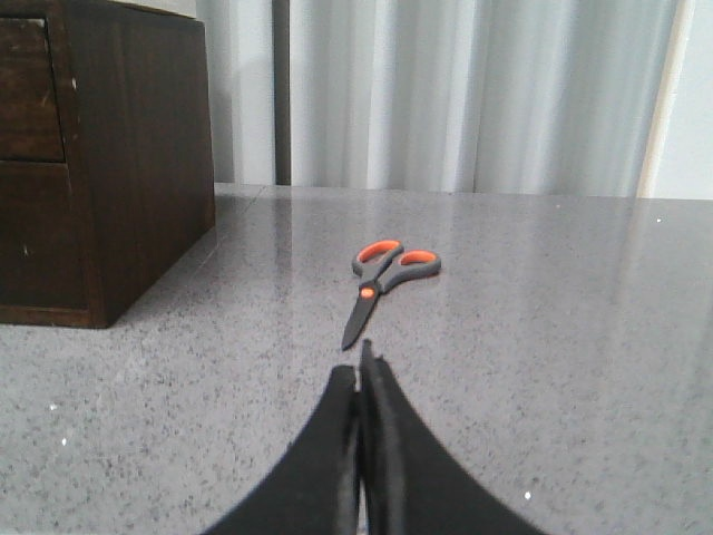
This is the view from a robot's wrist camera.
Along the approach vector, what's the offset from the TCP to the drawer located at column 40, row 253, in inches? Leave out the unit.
9.3
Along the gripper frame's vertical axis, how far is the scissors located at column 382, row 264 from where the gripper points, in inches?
4.3 down
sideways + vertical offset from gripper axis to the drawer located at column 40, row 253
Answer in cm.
20.7 left; 5.4 down
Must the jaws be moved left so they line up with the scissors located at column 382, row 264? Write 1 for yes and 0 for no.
0
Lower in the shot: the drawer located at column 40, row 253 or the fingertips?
the fingertips
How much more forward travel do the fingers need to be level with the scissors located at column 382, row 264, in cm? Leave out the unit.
35.8
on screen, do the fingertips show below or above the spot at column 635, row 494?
above
